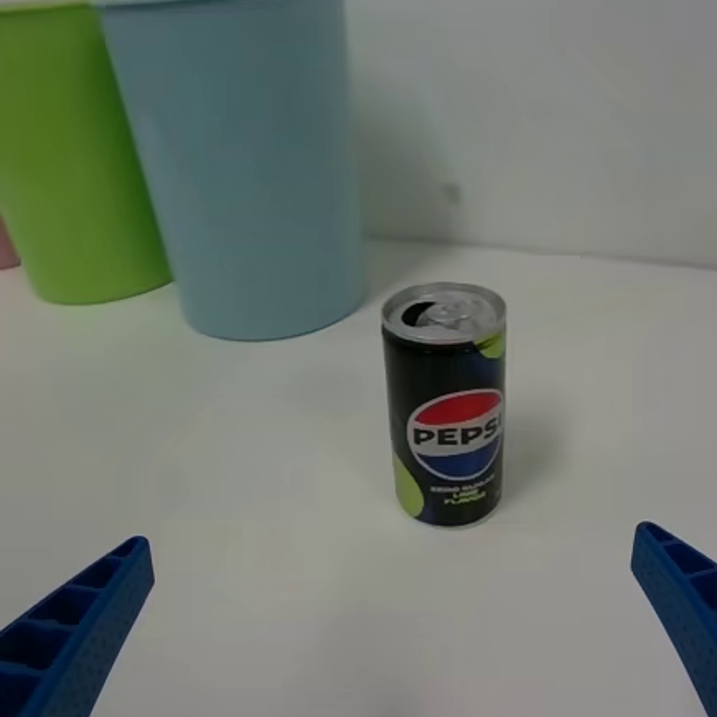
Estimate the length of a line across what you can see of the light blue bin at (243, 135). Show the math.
True size: about 13.7 cm
Edge pixels: (146, 172), (351, 156)
Apparent size = sqrt((351 - 146)^2 + (172 - 156)^2) = 206 px
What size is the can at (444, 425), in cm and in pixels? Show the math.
True size: about 10.8 cm
Edge pixels: (444, 282), (444, 524)
Apparent size = 524 - 282 = 242 px
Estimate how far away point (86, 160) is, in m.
0.488
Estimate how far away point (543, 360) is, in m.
0.415
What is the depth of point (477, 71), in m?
0.512
